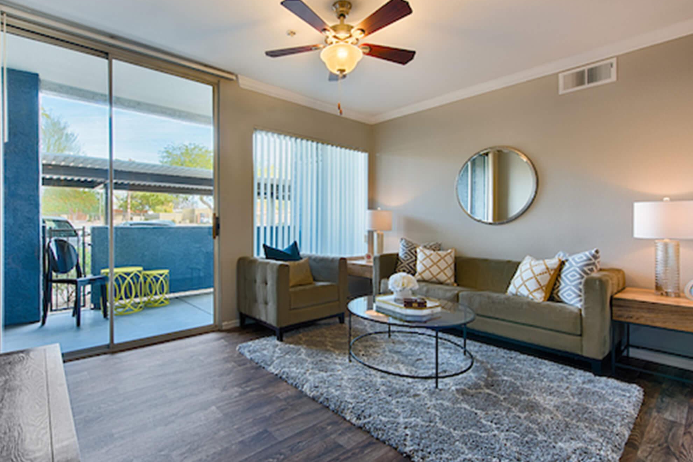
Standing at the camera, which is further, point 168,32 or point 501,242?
point 501,242

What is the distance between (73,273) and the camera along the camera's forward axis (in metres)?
3.04

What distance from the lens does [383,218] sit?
15.5 feet

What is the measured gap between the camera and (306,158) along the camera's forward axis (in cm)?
458

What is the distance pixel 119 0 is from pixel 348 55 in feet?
5.48

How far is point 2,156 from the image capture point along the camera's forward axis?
2.46 meters

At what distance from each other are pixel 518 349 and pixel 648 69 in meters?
2.58

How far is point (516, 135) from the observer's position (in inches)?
156

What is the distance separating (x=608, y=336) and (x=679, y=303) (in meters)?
0.47

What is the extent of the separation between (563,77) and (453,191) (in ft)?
4.86

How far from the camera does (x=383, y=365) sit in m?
2.77

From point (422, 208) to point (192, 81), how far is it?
3.04 m

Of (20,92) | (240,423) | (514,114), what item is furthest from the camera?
(514,114)

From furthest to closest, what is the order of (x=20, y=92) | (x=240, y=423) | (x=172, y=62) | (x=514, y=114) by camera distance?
(x=514, y=114) → (x=172, y=62) → (x=20, y=92) → (x=240, y=423)

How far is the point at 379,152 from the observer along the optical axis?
527 centimetres

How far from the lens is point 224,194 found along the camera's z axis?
3716 mm

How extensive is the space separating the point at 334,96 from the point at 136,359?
3.55 metres

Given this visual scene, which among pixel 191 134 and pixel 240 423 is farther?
pixel 191 134

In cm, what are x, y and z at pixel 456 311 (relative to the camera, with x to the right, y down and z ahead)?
(83, 63, 282)

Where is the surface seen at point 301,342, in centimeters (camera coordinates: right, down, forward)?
(-42, 104, 326)

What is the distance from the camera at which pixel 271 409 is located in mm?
2094

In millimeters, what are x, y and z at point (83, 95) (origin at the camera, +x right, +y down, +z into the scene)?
(-2304, -1177, 3010)

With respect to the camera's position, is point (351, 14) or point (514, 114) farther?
point (514, 114)
